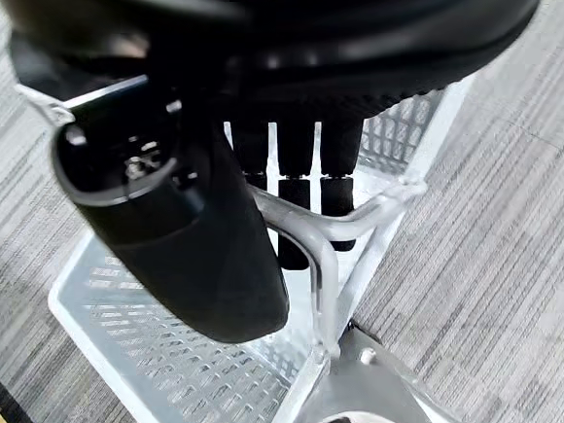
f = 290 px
Question: Need depth of the spot at (211,416) from the camera.
Answer: 25.4 centimetres

Question: the spot at (117,363) further from lens than the spot at (415,363)
Yes or no?
Answer: no

Question: does the camera sit more than 60 centimetres from the spot at (143,350)
Yes or no?
Answer: no

Question: does the spot at (395,3) sit closer to the lens than the spot at (513,317) does
Yes or no?
Answer: yes

